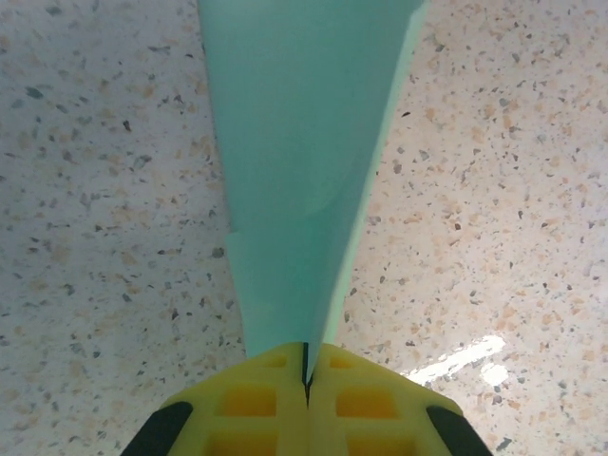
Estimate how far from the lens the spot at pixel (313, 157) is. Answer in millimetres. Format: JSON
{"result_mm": 121}
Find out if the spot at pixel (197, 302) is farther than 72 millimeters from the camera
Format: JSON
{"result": true}
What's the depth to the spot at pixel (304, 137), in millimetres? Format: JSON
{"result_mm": 121}
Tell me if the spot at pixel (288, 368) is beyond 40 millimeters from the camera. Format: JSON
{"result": true}
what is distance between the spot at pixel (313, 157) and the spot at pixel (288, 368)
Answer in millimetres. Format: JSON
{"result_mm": 69}
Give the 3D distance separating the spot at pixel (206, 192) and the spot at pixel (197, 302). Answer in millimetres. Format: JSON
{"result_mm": 34}
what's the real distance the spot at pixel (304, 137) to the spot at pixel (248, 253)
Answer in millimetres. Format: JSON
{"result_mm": 42}
